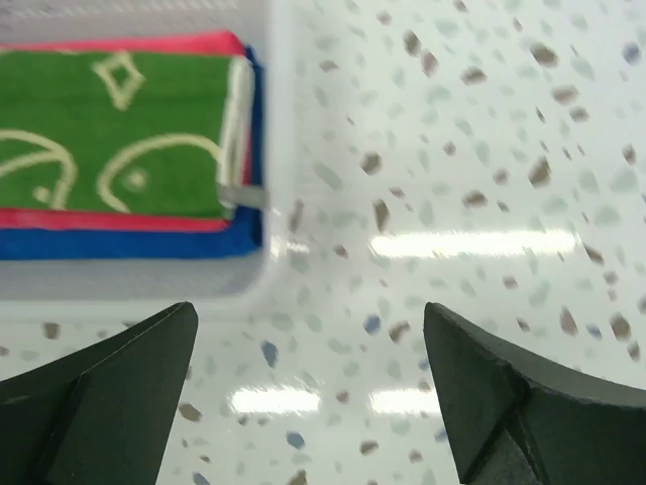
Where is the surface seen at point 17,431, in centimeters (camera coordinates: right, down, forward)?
(-5.1, 3.0, 6.3)

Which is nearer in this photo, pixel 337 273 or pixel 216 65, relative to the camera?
pixel 216 65

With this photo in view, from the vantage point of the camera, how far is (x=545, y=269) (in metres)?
0.32

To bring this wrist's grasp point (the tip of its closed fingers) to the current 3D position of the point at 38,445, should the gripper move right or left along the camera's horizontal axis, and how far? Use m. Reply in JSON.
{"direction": "left", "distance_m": 0.043}

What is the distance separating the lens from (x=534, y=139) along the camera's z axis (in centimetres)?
32.8

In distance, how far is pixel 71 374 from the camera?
0.08 metres

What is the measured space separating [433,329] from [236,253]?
21.0 centimetres

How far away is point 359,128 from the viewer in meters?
0.34

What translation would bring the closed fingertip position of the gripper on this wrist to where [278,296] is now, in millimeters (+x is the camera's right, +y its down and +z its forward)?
(-35, 18, 184)

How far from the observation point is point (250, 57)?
32.7 cm

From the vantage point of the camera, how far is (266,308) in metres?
0.33

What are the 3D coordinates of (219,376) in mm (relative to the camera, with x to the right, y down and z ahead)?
(-93, 110, 331)

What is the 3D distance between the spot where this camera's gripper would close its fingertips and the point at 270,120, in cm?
14.1

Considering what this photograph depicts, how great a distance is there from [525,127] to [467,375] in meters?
0.29

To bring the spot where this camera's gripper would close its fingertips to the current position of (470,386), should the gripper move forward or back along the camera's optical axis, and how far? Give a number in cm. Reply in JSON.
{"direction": "back", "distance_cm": 4.7}

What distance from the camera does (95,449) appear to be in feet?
0.28

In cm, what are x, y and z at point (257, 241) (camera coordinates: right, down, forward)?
(-5.7, -0.3, 31.1)

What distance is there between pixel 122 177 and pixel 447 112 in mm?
267

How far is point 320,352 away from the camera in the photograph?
0.33 metres

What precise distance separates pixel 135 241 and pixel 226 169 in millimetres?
108

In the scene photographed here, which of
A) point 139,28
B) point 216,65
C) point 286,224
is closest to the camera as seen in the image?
point 286,224

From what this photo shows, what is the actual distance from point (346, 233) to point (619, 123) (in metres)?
0.24

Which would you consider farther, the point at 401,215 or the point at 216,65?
the point at 401,215

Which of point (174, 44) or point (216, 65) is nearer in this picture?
point (216, 65)

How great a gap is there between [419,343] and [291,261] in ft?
0.41

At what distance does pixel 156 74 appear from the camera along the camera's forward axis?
29.5 cm

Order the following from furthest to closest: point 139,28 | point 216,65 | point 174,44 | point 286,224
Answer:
point 139,28 > point 174,44 > point 216,65 > point 286,224
